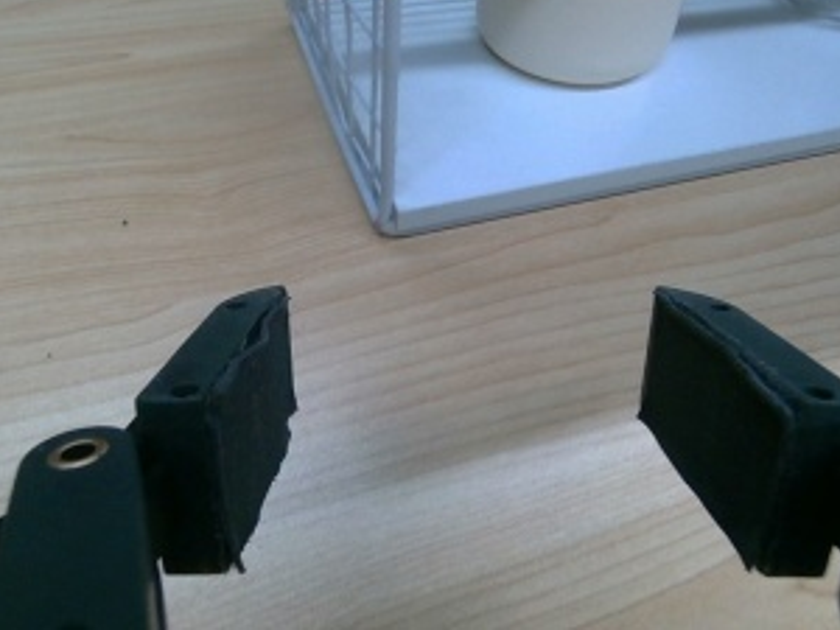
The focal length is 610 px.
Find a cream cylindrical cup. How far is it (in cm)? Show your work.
Location: (581, 15)
Opposite edges: (480, 21), (676, 21)
Size in the image = 676 - 480 = 196 px
Physical size ~ 7.9 cm
Distance = focal length * physical size / size in the image = 610 * 7.9 / 196 = 24.6 cm
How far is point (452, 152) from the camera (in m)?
0.22
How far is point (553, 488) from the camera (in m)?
0.16
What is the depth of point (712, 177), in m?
0.25
